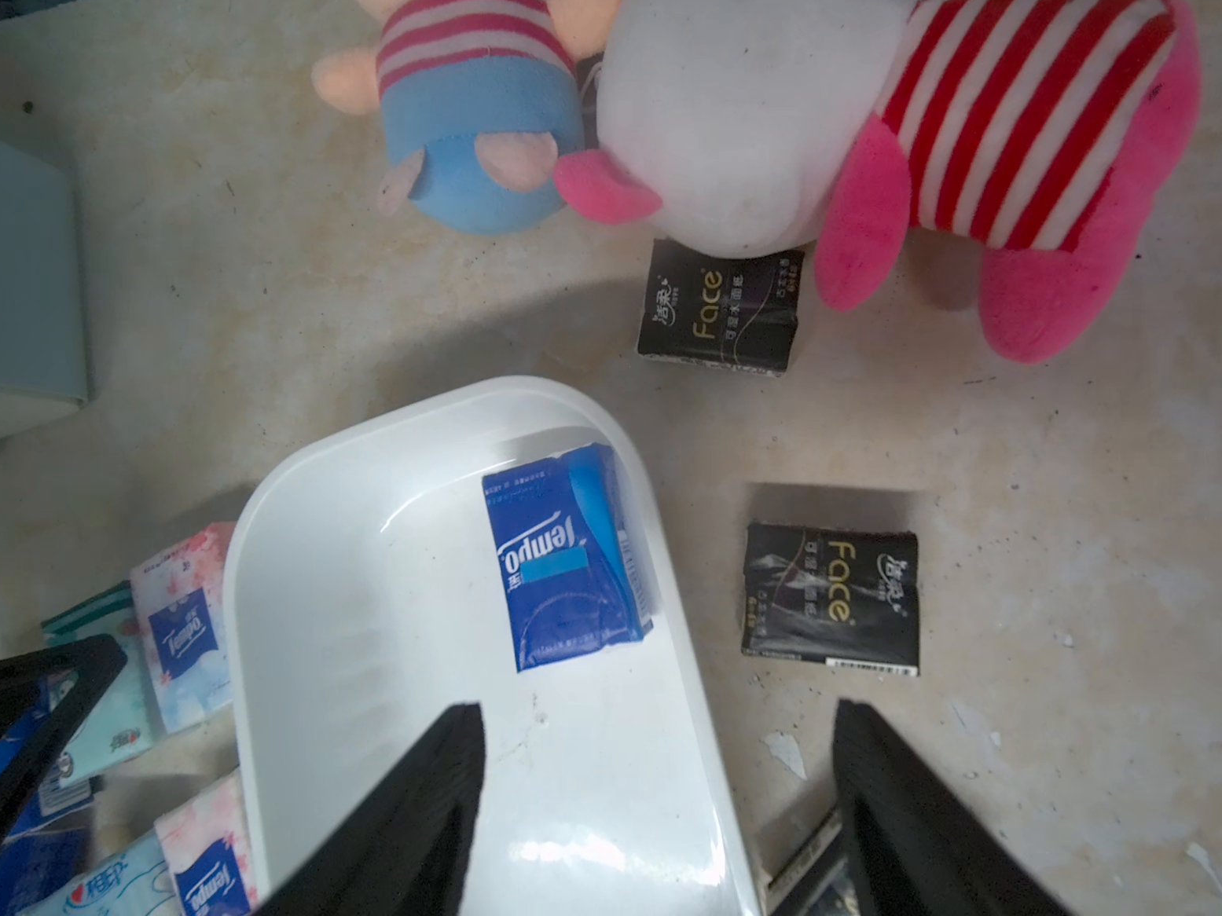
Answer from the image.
1. how wide would u say the blue packet at pixel x=574, y=593 is
A rough figure will do.
about 5 cm
2. I'm trying to tell which is farther from the camera, the blue packet at pixel x=574, y=593 or the white plastic rounded tub.
the white plastic rounded tub
3. How far away from the viewer does the black packet at pixel x=721, y=305 sit? A rough figure will do.
about 21 cm
